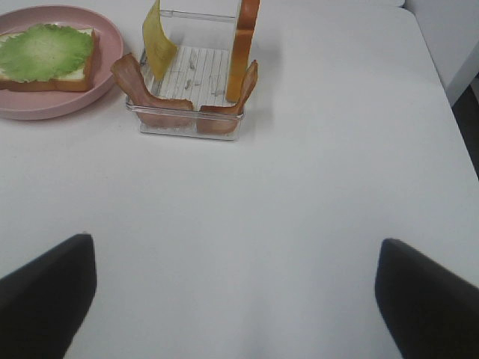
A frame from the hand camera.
Query: Give the along-axis distance from the fingertip plane to the plate seen at <49, 104>. Use meters. Number only.
Result: 0.35
Query: Please say if the plate seen at <49, 104> is on the left or right of the tool.
Result: left
